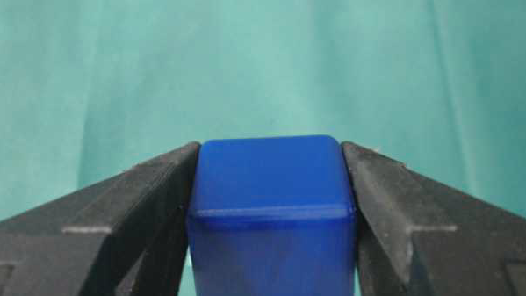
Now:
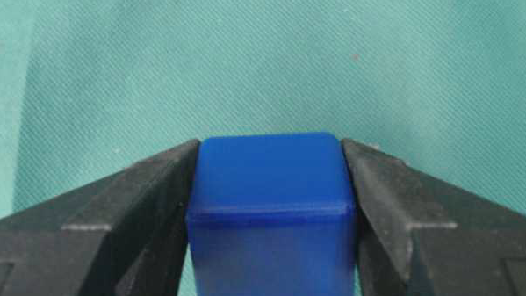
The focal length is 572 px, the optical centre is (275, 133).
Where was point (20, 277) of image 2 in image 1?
on the gripper
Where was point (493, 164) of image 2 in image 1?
hidden
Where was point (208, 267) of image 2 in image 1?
moved
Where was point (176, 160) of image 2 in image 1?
on the gripper
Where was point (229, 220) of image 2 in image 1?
moved
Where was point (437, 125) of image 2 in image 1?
hidden
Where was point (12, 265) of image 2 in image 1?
on the gripper
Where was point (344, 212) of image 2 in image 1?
moved
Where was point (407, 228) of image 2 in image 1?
on the gripper
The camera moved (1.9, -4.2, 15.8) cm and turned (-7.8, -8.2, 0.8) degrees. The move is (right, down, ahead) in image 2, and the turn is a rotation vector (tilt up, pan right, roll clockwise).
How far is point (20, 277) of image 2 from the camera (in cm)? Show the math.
Same point in image 1: it moves with the camera, so can't triangulate
Depth ~ 7.9 cm
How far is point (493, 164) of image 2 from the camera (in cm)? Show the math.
Same point in image 1: hidden, so can't triangulate
Depth ~ 20.0 cm
